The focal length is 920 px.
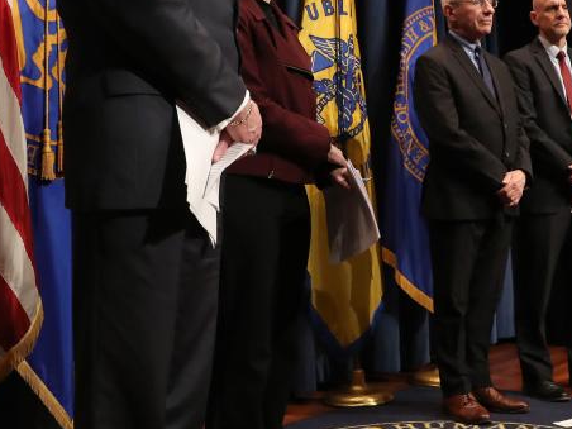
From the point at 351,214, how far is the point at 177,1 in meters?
1.21

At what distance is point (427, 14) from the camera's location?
4.17m

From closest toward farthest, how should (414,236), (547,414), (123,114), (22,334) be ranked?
(123,114), (22,334), (547,414), (414,236)

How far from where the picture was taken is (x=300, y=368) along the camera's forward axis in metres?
3.84

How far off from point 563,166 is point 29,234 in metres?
2.18

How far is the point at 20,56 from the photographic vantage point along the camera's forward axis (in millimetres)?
2725

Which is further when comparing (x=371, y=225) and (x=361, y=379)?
(x=361, y=379)

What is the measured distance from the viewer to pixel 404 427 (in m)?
3.25

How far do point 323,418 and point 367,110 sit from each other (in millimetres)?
1389

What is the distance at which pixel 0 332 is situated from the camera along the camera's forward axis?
2.39 m

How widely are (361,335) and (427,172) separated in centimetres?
78

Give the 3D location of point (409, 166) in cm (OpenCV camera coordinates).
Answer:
(55, -21, 407)

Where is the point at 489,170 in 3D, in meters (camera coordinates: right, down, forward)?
(0.76, -0.16, 3.39)

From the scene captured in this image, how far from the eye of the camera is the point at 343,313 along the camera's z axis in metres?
3.88

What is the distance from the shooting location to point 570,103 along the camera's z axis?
3.85 metres

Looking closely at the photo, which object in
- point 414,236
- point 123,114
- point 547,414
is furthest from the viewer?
point 414,236

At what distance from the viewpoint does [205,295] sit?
1.84 m

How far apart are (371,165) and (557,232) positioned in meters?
0.90

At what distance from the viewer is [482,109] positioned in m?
3.53

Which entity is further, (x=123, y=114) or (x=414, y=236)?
(x=414, y=236)

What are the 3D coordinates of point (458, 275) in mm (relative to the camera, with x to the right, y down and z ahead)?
(648, 229, 3416)

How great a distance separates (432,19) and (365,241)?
1831mm
